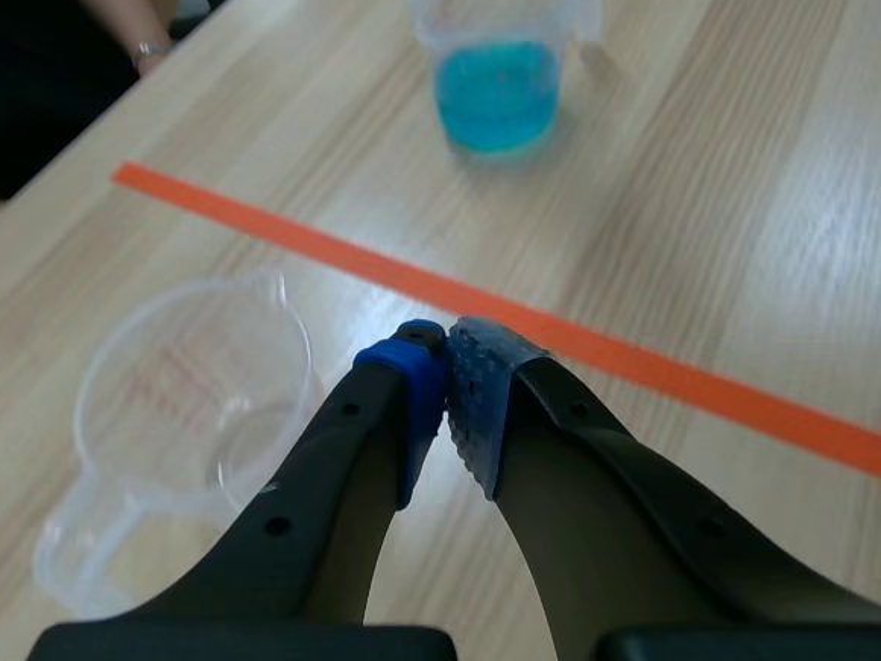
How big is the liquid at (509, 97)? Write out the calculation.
Real span ≈ 7.4 cm
Endpoints: (436, 97), (558, 97)
Apparent span = 558 − 436 = 122 px
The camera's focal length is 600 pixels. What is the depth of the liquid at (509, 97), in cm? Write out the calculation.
Distance from the camera = focal length × real span ÷ apparent span = 600 × 7.4 ÷ 122 = 36.4 cm
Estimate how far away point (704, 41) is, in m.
0.400
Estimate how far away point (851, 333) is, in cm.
27.4
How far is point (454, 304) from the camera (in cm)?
32.2
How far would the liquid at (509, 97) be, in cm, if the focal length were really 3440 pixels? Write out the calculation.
Distance from the camera = focal length × real span ÷ apparent span = 3440 × 7.4 ÷ 122 = 208.7 cm
